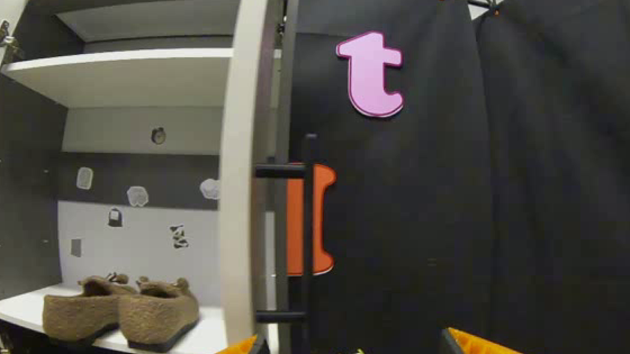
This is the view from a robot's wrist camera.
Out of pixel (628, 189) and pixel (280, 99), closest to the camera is pixel (280, 99).
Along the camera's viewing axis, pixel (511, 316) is 74.8 centimeters out.
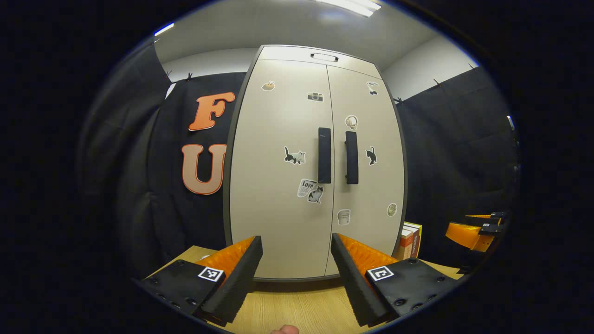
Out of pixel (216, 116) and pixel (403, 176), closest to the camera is pixel (403, 176).
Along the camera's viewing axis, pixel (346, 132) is 34.6 centimeters out.
